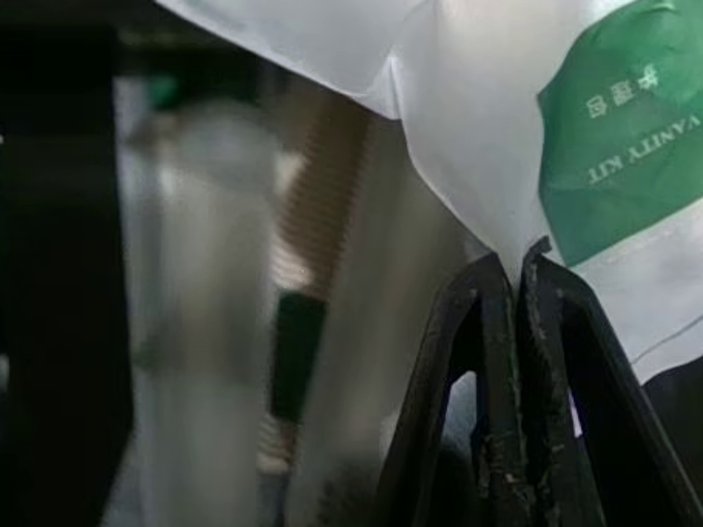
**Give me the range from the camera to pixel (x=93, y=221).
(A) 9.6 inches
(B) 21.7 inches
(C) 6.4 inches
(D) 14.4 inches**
A

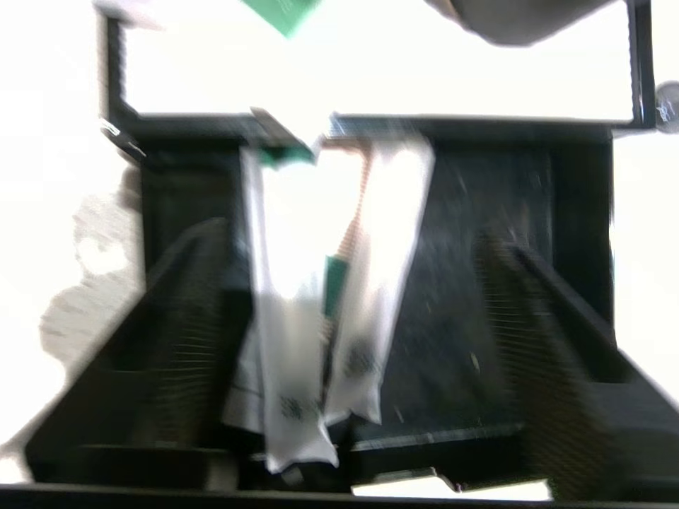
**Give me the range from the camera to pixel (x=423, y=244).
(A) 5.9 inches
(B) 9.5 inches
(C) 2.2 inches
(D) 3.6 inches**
B

